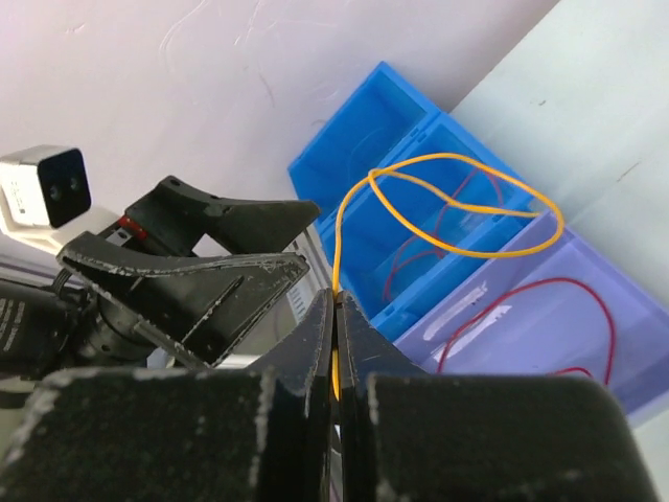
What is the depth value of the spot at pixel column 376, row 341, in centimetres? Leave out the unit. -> 9.5
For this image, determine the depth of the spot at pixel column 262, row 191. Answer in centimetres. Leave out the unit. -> 62.3
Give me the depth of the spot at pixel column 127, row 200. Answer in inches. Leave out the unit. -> 21.8
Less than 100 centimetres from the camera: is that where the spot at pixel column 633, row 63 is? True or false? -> true
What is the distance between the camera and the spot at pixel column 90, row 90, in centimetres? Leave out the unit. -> 45.2
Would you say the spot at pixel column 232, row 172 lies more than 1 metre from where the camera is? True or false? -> false
